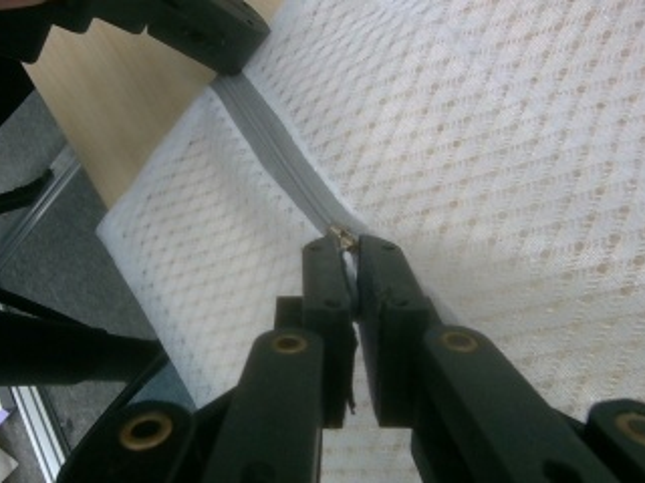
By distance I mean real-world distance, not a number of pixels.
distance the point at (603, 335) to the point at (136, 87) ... 20.9 cm
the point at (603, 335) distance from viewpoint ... 12.3 cm
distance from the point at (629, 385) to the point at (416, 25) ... 13.0 cm
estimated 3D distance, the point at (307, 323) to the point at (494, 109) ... 10.5 cm
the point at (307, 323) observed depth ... 7.7 cm
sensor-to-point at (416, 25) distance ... 15.6 cm
